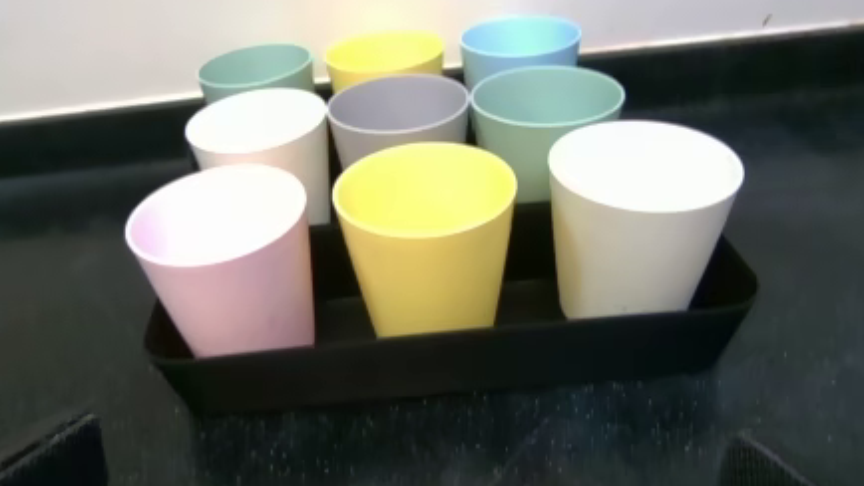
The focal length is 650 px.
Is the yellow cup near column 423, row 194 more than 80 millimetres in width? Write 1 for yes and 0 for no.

0

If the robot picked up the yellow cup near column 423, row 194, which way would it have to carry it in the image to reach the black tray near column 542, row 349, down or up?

Down.

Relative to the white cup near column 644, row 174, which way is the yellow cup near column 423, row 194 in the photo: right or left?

Left.

